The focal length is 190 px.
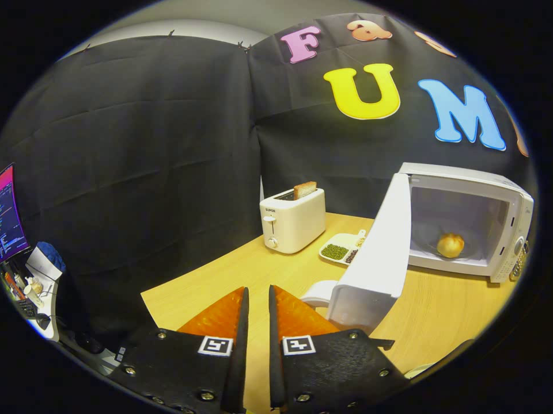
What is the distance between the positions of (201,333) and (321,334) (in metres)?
0.063

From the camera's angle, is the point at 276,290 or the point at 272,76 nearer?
the point at 276,290

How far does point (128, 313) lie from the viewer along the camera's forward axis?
543mm

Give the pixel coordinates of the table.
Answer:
[440, 310]

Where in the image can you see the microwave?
(498,221)

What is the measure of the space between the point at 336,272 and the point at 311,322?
35.2cm

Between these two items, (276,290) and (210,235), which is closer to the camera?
(276,290)

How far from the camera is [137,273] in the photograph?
1.967 ft

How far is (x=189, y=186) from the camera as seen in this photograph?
2.408ft

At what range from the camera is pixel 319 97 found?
67.9cm

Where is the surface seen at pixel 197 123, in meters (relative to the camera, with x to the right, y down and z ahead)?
(-0.334, -0.424, 0.700)

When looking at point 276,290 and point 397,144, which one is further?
point 397,144

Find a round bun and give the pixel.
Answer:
(450, 245)

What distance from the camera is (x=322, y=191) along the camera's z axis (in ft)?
1.928

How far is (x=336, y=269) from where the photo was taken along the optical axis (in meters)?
0.413

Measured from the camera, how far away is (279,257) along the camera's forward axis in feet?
1.644

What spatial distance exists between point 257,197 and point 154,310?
0.800 m

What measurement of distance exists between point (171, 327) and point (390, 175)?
0.831m

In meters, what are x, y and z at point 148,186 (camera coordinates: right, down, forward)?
(-0.494, -0.098, 0.608)

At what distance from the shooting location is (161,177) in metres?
0.641

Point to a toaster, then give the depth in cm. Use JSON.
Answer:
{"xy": [291, 221], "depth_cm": 48.2}
